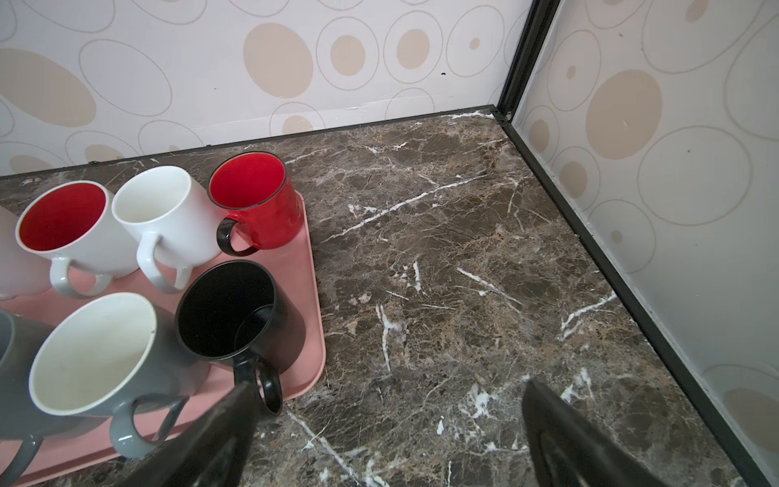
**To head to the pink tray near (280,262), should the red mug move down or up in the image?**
down

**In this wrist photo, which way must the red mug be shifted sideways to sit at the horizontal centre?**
right

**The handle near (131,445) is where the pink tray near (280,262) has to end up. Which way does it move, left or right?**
left

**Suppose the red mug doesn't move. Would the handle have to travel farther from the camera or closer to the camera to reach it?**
farther

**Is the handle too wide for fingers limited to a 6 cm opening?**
no

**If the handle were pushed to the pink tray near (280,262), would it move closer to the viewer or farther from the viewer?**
farther

